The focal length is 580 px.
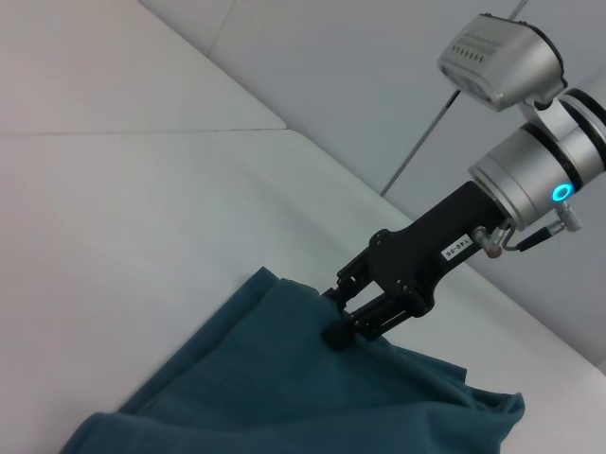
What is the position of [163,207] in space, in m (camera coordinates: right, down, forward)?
(-0.115, -0.020, 0.499)

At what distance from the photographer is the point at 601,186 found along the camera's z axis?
0.736m

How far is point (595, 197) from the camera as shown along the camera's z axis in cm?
74.2

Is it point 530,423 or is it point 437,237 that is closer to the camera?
point 437,237

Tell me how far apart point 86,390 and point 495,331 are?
19.93 inches

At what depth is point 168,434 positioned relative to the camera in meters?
0.301

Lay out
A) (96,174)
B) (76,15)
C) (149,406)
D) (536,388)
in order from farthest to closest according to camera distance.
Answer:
(76,15)
(536,388)
(96,174)
(149,406)

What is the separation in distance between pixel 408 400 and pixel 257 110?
1.815 ft

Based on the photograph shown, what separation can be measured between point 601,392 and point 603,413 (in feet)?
0.181

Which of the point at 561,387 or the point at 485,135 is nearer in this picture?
the point at 561,387

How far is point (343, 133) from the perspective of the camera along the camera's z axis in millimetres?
881

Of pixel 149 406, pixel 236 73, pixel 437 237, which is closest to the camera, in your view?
pixel 149 406

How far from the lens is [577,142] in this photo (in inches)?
14.69

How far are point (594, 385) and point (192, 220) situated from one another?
532 millimetres

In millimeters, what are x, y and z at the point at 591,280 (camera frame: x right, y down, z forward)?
(386, 66, 763)

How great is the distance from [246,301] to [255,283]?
0.026 meters

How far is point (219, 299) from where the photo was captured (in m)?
0.434

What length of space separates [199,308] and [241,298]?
0.041 meters

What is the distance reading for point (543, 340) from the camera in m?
0.742

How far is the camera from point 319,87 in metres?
0.884

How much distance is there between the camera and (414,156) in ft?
2.744

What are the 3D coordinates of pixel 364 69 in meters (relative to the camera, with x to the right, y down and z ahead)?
(0.099, -0.236, 0.846)

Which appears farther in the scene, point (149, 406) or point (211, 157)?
point (211, 157)
